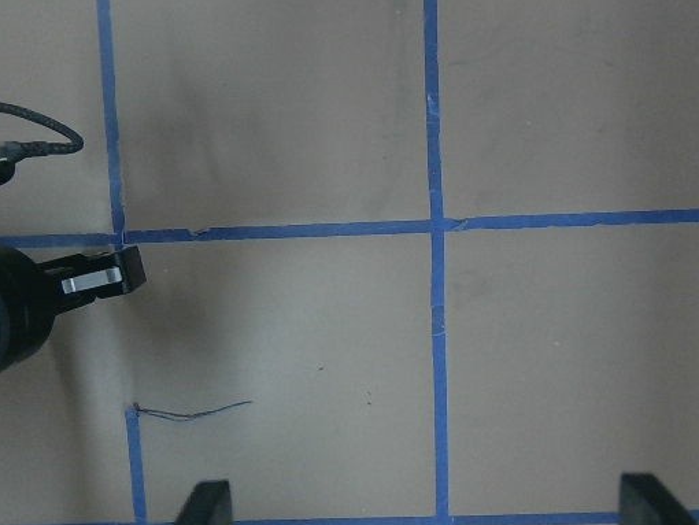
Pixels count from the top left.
What's the camera depth reading for point column 565, row 104? [centimeters]

Approx. 46.8 centimetres.

Range to point column 359, row 499? [centimeters]

Approx. 51.7 centimetres.

Using depth, how far is point column 51, row 18 from point column 565, row 104? [centimeters]

Approx. 38.9 centimetres.

